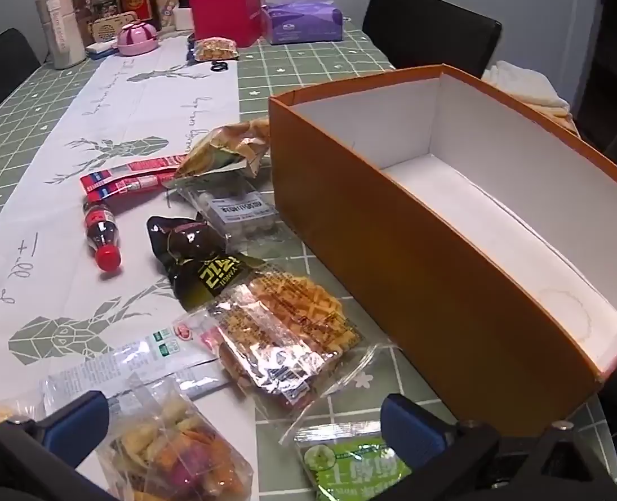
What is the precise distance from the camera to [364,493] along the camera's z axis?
7.99 inches

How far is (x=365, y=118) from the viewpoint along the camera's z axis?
38.8 cm

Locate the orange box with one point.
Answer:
[422,265]

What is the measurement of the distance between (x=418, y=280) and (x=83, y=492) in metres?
0.220

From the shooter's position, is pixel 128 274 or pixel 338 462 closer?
pixel 338 462

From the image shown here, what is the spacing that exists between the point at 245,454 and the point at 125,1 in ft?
3.607

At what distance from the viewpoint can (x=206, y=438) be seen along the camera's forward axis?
17.7cm

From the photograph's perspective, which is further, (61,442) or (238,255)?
(238,255)

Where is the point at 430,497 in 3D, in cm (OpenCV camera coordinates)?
(2.2, 4.0, 6.0)

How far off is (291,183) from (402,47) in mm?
643

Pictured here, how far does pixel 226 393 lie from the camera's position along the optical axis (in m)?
0.266

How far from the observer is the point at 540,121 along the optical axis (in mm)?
334

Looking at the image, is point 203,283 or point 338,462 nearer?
point 338,462

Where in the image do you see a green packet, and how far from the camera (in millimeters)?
(351, 471), 212 millimeters

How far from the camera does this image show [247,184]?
0.402 meters

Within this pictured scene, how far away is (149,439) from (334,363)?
12.5cm

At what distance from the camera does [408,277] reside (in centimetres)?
25.6

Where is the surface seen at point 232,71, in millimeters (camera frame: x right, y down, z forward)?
(-122, -315, 683)

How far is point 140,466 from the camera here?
16.5 cm
